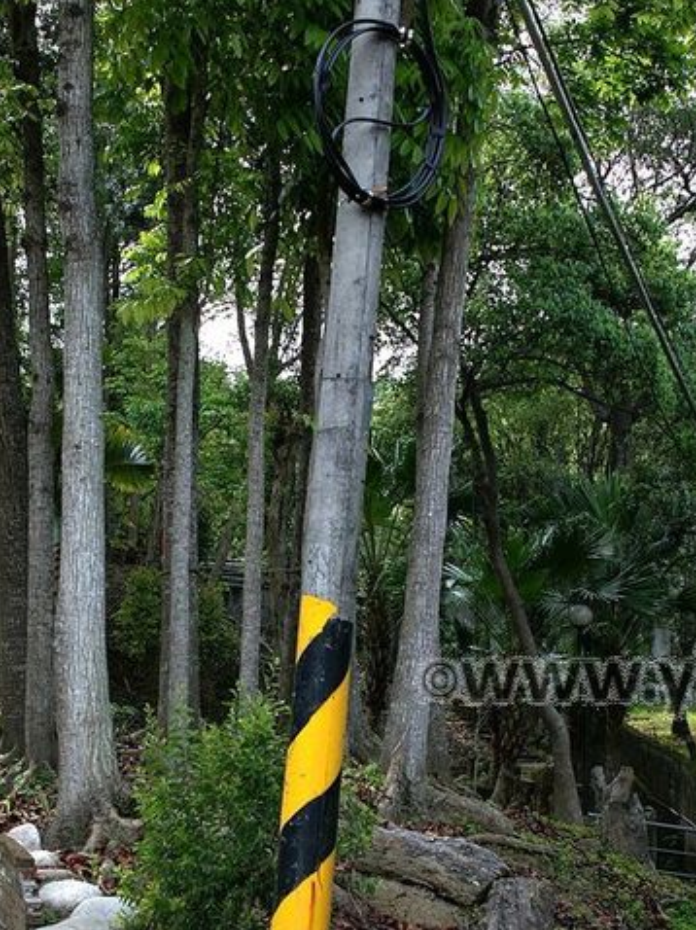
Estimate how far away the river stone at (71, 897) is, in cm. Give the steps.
Edge pixels: (39, 901), (101, 892)
Physical span ≈ 38.3 cm
Span in pixels = sqrt((101 - 39)^2 + (901 - 892)^2) = 63 px
Focal length ≈ 1400 px
Distance = focal length * physical span / span in pixels = 1400 * 38.3 / 63 = 851.1 cm
